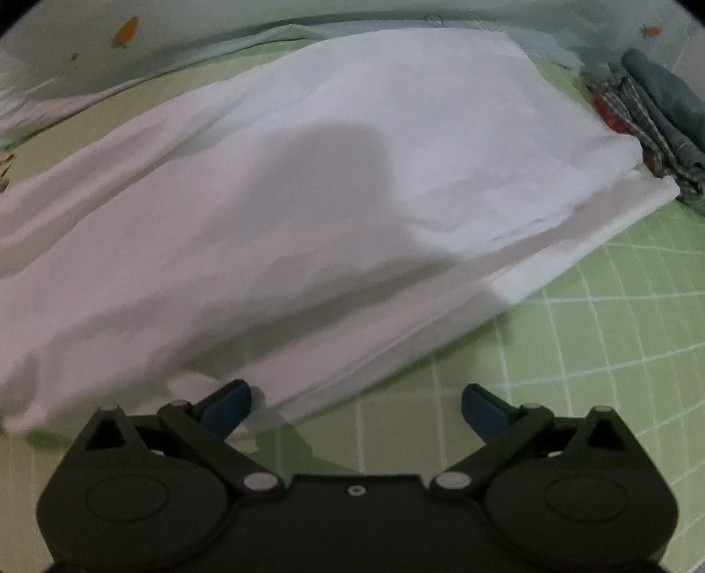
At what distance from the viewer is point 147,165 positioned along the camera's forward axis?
0.781 ft

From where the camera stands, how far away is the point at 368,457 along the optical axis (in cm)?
15.2

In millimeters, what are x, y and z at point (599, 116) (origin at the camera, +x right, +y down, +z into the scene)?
(334, -260, 306)

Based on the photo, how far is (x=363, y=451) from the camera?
0.504ft

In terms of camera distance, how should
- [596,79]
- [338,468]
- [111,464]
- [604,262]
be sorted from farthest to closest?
[596,79] > [604,262] > [338,468] > [111,464]

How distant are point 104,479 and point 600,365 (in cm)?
24.7

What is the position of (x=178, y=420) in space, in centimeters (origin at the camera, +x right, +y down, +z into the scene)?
(-4.9, 3.2, 7.6)

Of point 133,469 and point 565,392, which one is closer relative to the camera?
point 133,469

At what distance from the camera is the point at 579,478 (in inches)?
1.85

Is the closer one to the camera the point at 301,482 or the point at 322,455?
the point at 301,482

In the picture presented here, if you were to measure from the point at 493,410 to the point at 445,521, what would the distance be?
0.211ft

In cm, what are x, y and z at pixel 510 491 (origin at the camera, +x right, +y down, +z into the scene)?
(2.8, 3.5, 4.8)

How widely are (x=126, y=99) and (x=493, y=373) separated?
2.080 ft

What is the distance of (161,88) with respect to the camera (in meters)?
0.363

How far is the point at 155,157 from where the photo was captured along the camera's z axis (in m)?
0.241

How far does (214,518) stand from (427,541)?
0.035 metres

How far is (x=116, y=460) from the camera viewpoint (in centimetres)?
5.1

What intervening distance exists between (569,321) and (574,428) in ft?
0.461

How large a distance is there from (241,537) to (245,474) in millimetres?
18

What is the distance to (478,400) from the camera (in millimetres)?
112

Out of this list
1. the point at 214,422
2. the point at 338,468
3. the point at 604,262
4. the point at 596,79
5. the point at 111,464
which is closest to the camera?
the point at 111,464

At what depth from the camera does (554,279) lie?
0.198 m

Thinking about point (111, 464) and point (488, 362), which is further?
point (488, 362)
